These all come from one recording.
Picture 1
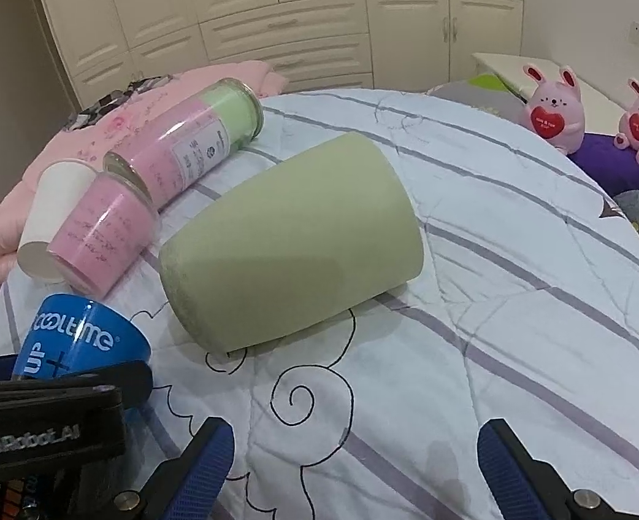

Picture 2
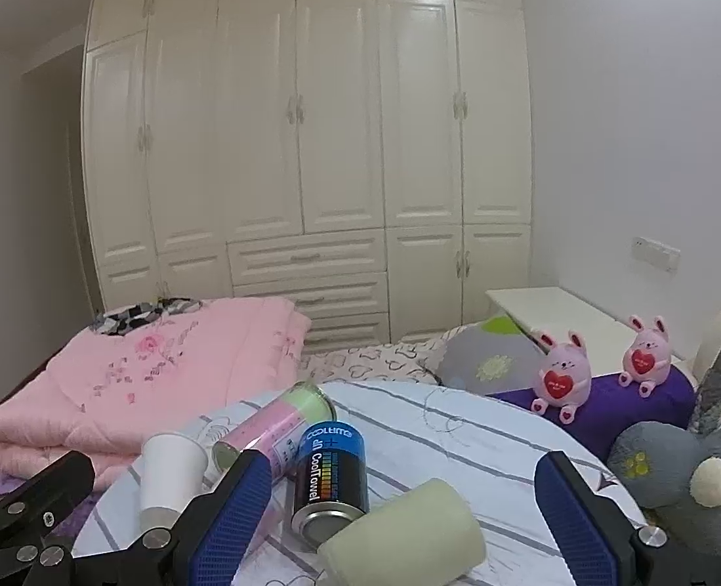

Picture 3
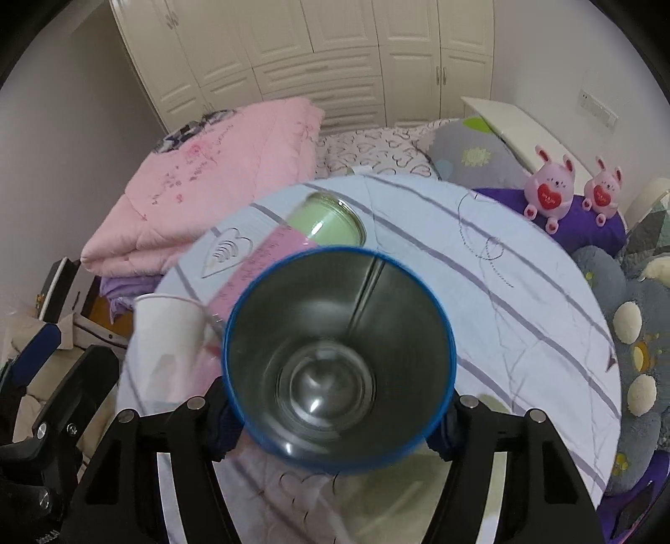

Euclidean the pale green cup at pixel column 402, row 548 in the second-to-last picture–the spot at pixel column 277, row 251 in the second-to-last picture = 1.84m
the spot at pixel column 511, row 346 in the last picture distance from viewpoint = 0.17m
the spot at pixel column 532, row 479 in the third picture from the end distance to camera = 0.07m
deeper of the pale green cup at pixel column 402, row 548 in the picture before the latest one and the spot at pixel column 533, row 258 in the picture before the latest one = the spot at pixel column 533, row 258 in the picture before the latest one
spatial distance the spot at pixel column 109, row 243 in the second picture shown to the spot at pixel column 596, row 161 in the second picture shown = 2.34m
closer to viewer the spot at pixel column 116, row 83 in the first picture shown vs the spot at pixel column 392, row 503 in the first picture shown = the spot at pixel column 392, row 503 in the first picture shown
